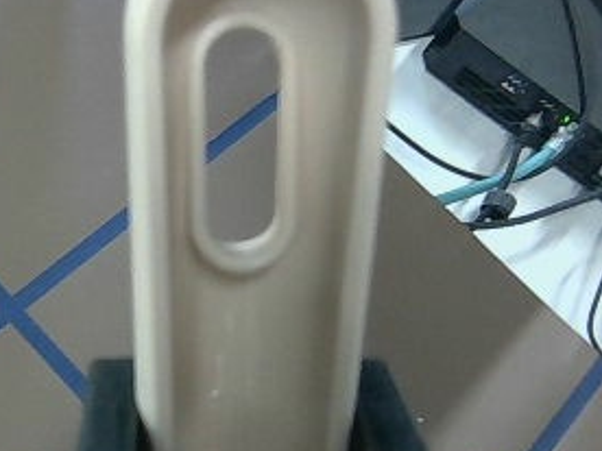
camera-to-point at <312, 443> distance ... 15.1 centimeters
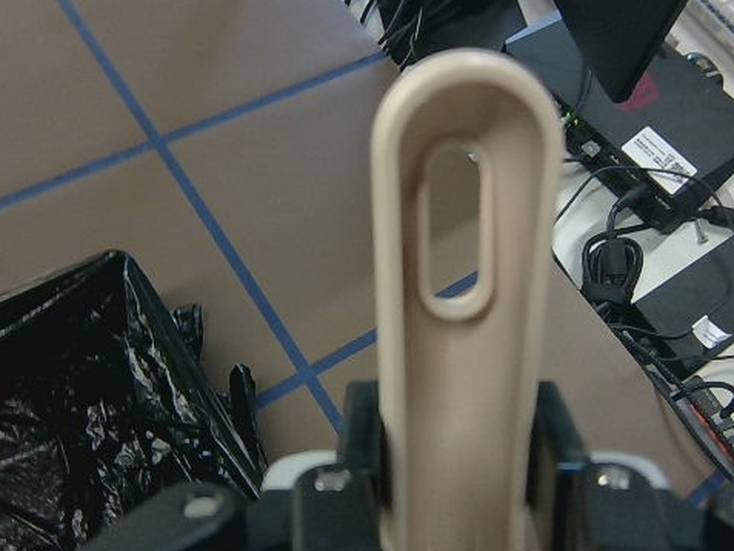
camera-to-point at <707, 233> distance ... 74.1 centimeters
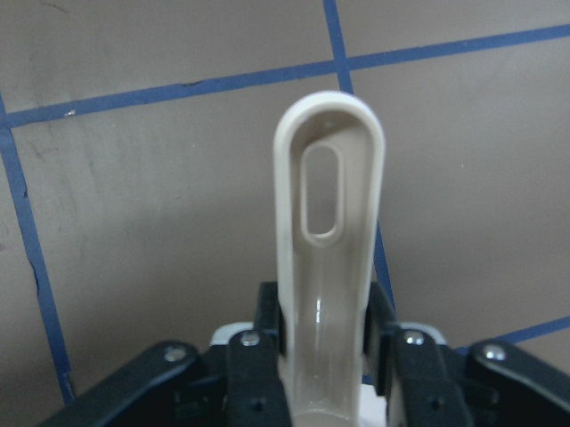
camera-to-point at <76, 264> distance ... 28.1 centimeters
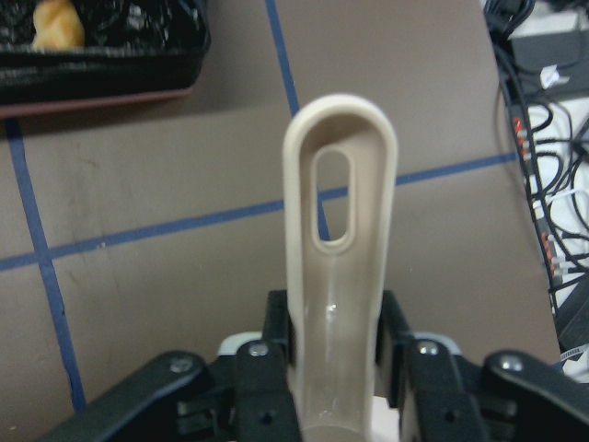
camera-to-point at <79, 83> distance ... 33.3 centimeters
